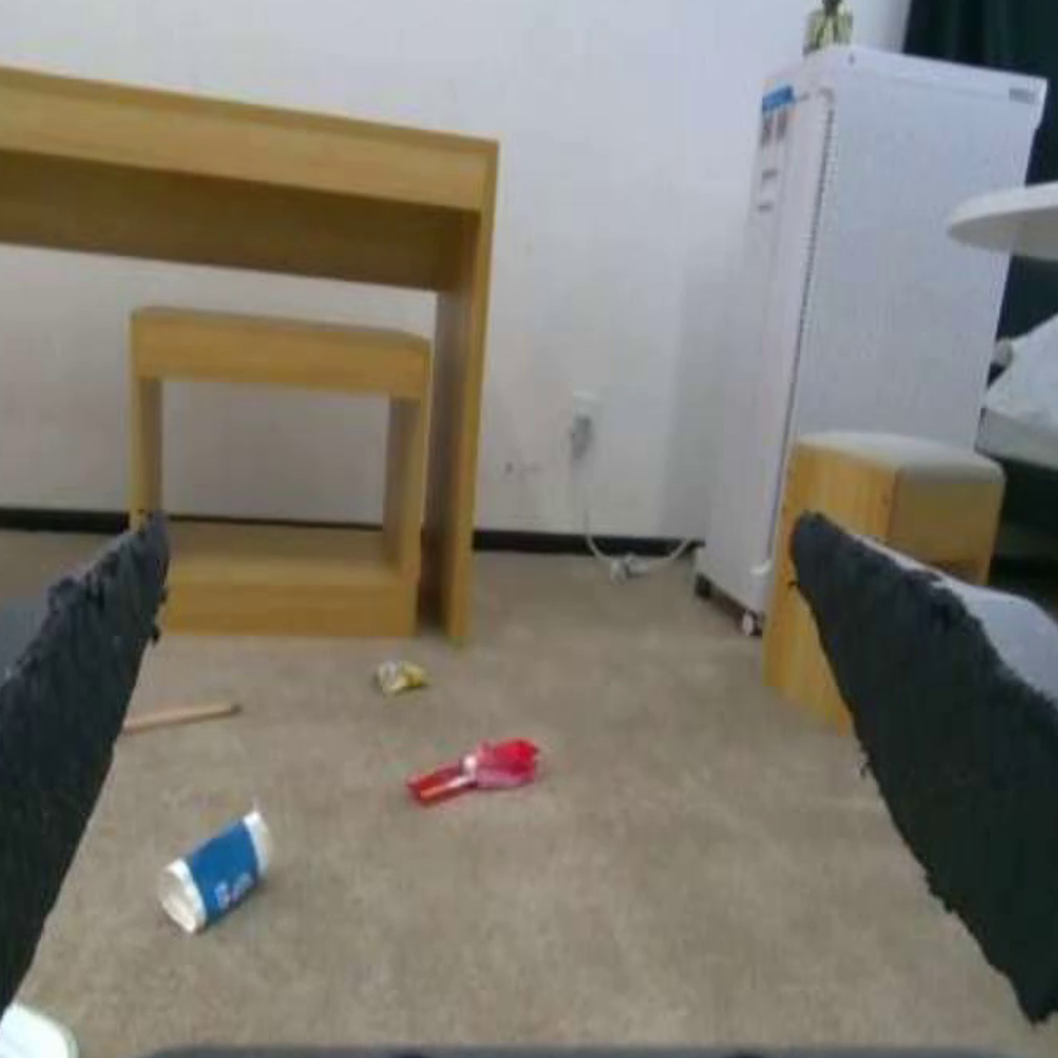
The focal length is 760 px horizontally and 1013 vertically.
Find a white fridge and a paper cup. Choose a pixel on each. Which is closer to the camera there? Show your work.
White fridge: at (878, 293), depth ≈ 175.9 cm
Paper cup: at (215, 875), depth ≈ 88.1 cm
Depths: 88.1 < 175.9
Closer to the camera: paper cup
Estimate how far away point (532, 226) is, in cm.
218.3
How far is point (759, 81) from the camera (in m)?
2.233
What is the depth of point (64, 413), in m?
2.028
